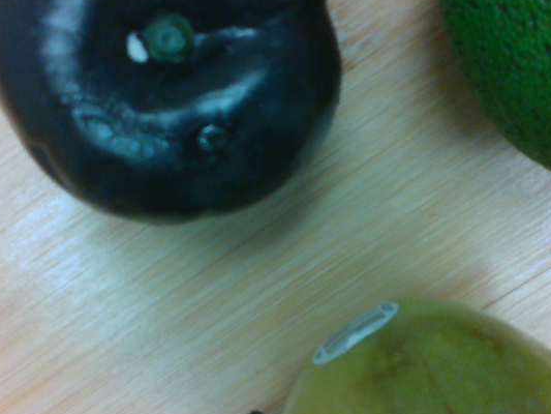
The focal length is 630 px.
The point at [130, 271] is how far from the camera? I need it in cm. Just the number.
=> 14.0
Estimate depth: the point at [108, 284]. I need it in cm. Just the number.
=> 14.1
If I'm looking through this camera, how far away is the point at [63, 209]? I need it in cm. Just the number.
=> 13.7
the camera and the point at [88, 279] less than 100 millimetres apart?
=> No
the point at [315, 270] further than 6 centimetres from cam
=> Yes
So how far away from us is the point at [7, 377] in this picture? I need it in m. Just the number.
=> 0.144
